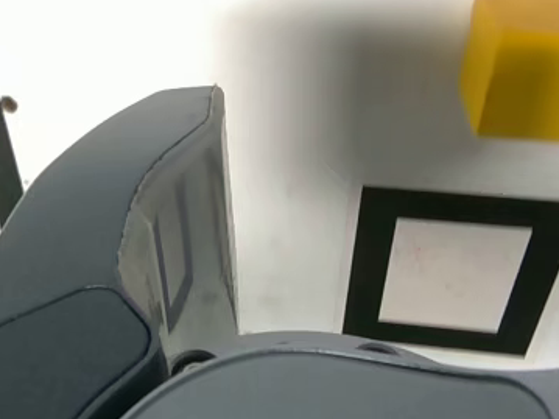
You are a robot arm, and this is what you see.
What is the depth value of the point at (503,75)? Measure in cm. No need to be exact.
21
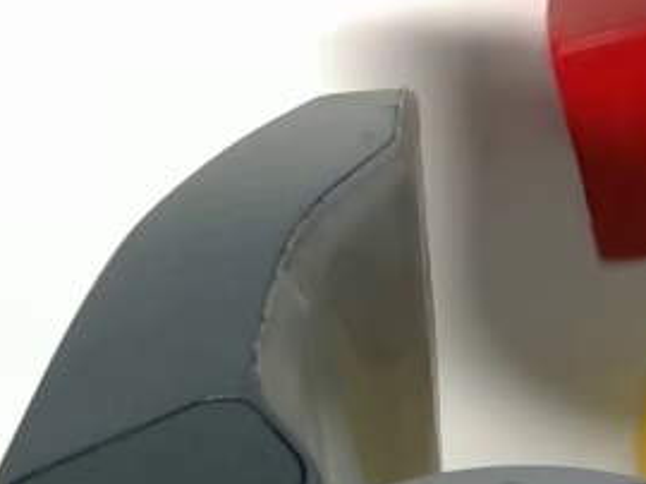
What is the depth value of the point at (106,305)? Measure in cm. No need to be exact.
9
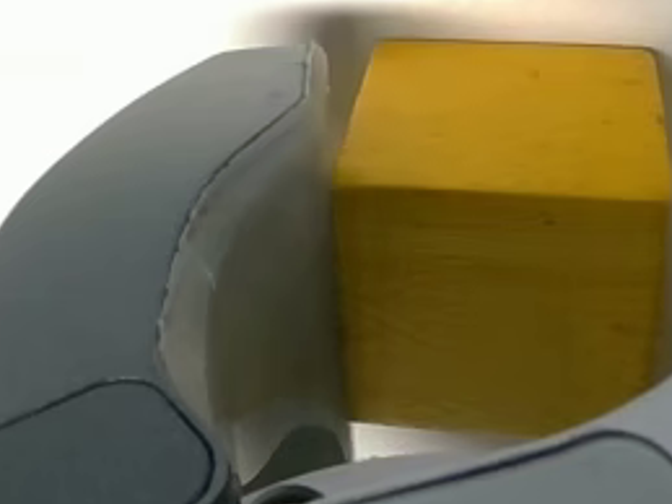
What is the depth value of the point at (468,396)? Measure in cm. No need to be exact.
13
